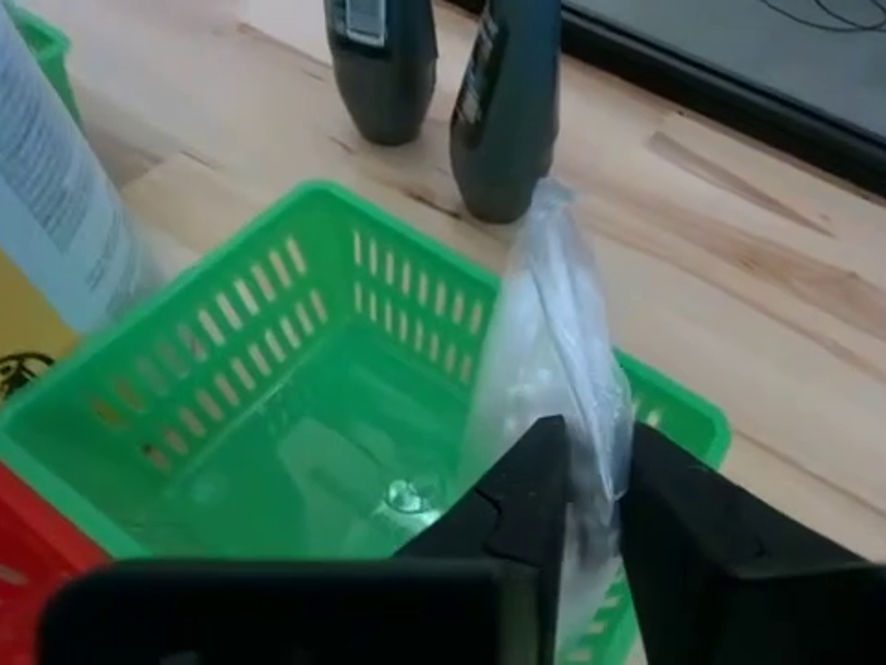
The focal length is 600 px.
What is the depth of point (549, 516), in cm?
6.8
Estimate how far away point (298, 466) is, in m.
0.198
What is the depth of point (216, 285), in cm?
17.6
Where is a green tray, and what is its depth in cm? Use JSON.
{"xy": [242, 427], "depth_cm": 20.2}
